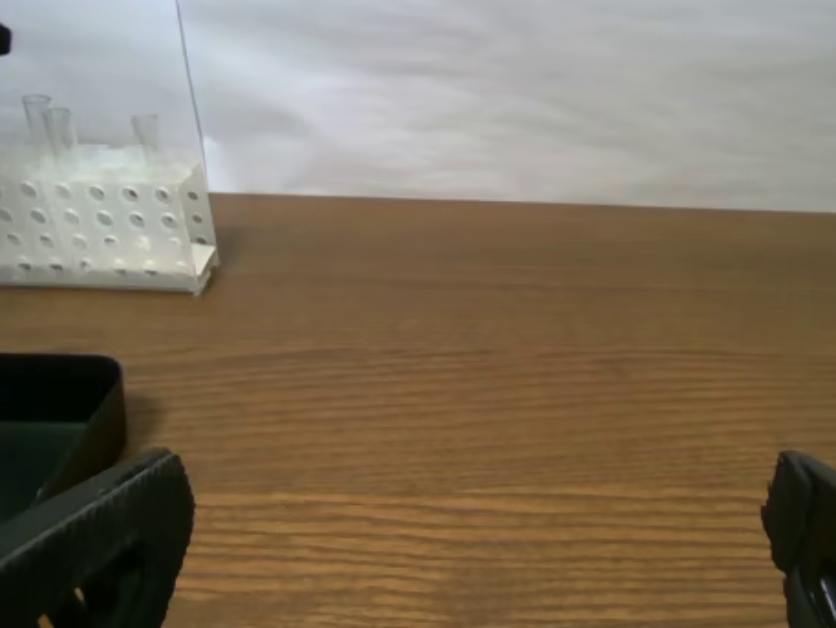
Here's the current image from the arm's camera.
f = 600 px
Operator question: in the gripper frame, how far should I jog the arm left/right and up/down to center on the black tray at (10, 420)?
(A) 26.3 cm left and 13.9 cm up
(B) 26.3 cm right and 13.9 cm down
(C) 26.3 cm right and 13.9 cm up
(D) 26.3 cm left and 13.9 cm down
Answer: (D) 26.3 cm left and 13.9 cm down
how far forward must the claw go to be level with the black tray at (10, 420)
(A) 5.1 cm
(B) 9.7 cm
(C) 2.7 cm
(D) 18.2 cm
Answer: (D) 18.2 cm
